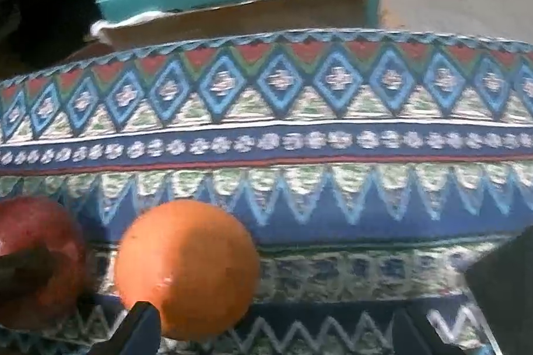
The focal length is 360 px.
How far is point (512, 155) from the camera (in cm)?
19.1
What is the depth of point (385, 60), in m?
0.208
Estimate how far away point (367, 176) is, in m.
0.197
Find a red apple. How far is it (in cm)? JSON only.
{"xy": [17, 224], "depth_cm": 14.0}
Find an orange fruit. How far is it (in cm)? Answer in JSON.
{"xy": [185, 257], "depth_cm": 13.6}
